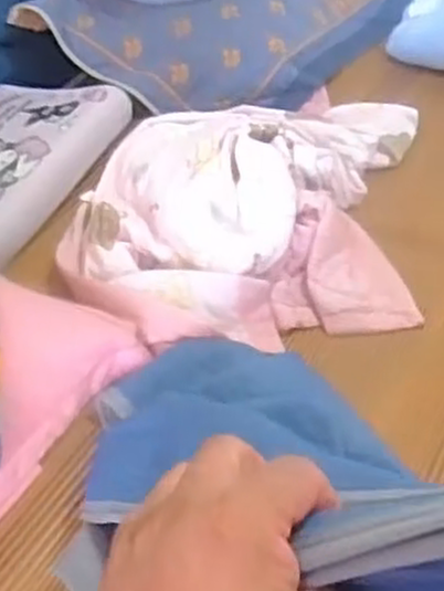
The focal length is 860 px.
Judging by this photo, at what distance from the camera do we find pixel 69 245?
1056 millimetres

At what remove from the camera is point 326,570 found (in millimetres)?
267

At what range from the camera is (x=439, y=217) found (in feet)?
3.769

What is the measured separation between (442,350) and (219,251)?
276 millimetres

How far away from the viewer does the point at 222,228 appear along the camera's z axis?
3.283ft

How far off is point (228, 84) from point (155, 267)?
0.409 meters

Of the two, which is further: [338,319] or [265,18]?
[265,18]

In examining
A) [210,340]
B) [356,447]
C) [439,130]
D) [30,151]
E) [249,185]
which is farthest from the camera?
[439,130]

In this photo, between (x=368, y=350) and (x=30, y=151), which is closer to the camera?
(x=368, y=350)

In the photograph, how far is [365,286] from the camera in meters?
1.001

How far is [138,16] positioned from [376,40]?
0.385m

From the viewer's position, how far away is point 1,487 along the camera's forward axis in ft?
2.616

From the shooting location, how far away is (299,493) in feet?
0.939

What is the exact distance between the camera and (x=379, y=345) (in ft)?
3.134

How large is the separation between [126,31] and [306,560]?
117.6 cm

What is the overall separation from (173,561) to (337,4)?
1.372m

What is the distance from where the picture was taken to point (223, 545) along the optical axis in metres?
0.263

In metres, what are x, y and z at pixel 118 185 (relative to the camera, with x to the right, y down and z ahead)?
(-0.128, -0.136, 1.073)

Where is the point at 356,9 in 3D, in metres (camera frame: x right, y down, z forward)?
(0.230, -0.489, 1.486)

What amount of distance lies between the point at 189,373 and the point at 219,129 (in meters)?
0.369

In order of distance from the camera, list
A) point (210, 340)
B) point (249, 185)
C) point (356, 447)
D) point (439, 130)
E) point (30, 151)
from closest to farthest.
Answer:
point (356, 447)
point (210, 340)
point (249, 185)
point (30, 151)
point (439, 130)

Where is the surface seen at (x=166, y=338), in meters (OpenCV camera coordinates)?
(-0.061, 0.047, 0.939)
